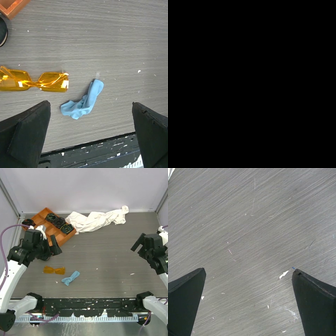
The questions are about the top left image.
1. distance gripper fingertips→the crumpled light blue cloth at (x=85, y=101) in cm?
About 22.4 centimetres.
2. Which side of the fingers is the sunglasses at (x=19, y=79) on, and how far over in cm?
Left by 15.0 centimetres.
